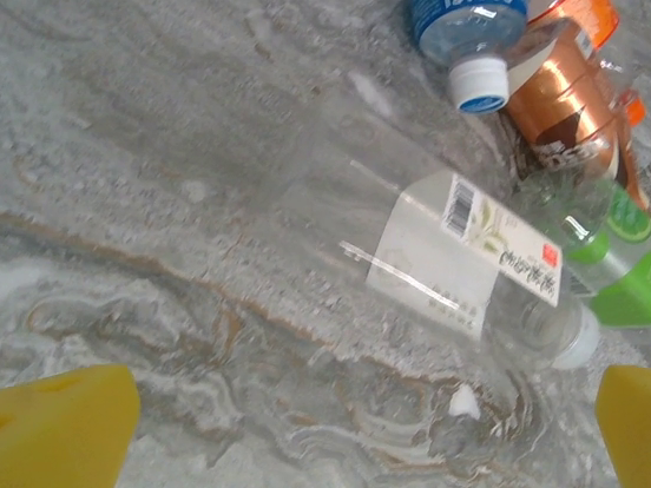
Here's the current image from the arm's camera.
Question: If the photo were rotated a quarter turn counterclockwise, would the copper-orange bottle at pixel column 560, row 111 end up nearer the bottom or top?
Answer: top

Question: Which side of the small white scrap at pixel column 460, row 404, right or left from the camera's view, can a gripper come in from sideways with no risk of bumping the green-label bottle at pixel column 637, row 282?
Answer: left

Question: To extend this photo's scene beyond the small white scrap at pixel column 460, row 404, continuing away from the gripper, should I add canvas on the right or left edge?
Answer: right

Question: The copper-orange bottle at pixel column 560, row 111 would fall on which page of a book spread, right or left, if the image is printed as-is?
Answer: right

